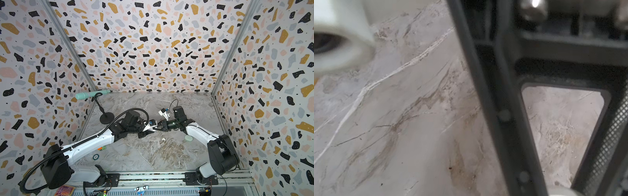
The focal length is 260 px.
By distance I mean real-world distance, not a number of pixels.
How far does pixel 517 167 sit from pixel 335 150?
17.18 inches

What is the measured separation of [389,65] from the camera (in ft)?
1.576

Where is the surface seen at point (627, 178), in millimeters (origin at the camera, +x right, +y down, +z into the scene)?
(38, 18, 56)

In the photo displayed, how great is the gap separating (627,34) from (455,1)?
0.124 feet

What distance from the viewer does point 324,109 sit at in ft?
1.661

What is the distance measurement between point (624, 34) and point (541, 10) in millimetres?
20

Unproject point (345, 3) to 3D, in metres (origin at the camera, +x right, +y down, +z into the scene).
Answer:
(-0.033, -0.025, 0.095)

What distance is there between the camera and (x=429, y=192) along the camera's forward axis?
13.15 inches

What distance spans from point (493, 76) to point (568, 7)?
22 millimetres

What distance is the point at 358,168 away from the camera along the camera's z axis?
0.410 meters

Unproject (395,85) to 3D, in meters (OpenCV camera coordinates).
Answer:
(-0.103, -0.014, 0.451)

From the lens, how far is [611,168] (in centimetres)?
5.9

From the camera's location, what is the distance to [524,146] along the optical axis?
0.061 meters

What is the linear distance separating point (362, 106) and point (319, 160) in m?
0.091

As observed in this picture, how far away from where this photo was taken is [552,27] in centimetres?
5.9

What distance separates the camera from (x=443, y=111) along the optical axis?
381 millimetres

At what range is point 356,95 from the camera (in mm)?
484

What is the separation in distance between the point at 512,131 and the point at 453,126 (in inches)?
11.88
